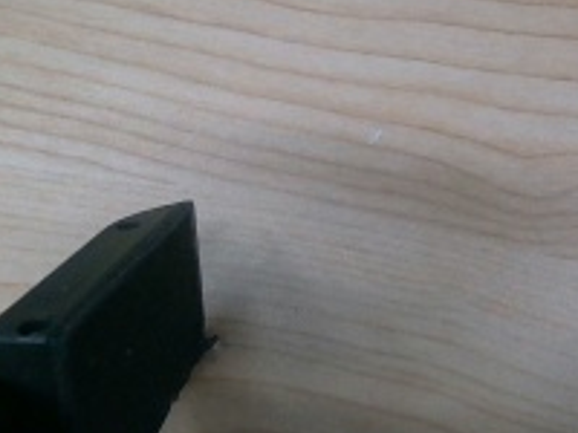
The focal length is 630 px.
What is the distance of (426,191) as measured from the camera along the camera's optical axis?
0.362 feet

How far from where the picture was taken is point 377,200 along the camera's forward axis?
0.365 ft

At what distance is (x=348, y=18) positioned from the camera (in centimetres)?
13.2

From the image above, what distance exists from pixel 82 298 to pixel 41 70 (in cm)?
8.3

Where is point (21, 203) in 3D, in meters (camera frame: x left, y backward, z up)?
(0.047, -0.122, 0.002)

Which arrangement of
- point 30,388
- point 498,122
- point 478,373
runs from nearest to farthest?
point 30,388 < point 478,373 < point 498,122

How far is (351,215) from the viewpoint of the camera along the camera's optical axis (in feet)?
0.363

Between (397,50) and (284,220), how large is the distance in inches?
1.72

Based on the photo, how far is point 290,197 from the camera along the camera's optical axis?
0.114 m

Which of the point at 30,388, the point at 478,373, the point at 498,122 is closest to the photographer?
the point at 30,388

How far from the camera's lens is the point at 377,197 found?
0.365ft

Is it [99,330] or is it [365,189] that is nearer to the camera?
[99,330]

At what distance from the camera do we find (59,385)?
0.212 ft

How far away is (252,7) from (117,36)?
2.9cm

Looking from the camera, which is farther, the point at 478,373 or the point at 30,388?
the point at 478,373

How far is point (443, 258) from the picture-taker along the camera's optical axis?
4.10 inches

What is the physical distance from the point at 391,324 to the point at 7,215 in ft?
0.236

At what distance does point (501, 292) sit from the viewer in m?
0.100

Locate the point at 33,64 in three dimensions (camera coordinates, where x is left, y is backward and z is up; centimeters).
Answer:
(5.1, -13.8, 3.1)

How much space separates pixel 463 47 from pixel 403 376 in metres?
0.068

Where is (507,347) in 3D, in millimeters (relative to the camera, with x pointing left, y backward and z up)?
(-35, -96, -21)

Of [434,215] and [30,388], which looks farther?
[434,215]

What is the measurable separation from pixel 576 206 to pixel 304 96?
56 mm
